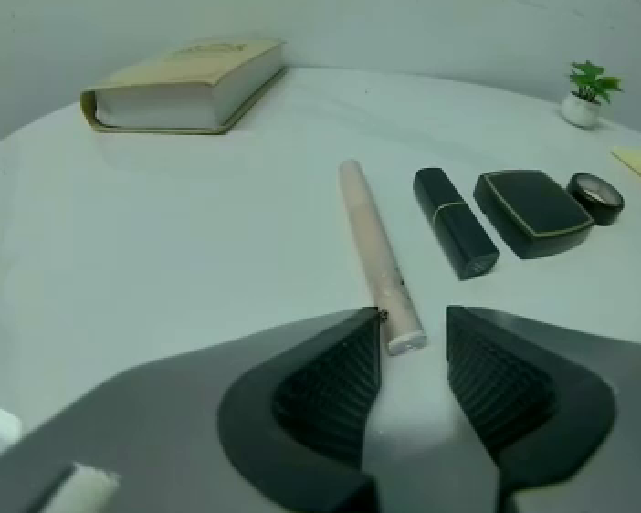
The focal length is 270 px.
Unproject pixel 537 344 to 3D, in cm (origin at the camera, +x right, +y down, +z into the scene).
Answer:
(5.3, 2.7, 5.8)

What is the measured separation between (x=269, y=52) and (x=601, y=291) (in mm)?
405

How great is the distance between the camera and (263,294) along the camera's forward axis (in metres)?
0.14

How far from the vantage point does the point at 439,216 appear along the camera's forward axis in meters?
0.14

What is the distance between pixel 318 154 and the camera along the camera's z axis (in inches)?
8.35

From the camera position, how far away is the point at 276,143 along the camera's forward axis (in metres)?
0.22

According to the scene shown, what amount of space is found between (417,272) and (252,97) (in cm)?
27.1

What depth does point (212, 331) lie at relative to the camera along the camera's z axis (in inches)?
5.00

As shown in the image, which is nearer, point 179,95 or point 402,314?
point 402,314

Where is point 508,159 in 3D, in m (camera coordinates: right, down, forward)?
(0.169, -0.083, 0.199)

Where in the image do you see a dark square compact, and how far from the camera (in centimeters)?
(535, 214), 12.8 centimeters

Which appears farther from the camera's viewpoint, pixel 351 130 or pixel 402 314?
pixel 351 130

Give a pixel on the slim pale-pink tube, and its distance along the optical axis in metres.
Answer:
(377,256), 0.135 metres

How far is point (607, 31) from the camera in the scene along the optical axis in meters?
0.23

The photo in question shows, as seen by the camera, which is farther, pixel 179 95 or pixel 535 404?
pixel 179 95

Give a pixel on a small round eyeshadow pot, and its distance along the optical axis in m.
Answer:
(598, 198), 0.134 m

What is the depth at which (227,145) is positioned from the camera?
22.4 centimetres

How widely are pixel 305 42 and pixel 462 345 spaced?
1.452 ft

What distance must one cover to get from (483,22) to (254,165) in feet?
1.42

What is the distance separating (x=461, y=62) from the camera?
1.123ft

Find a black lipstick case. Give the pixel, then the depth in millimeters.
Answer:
[453,221], 130 millimeters
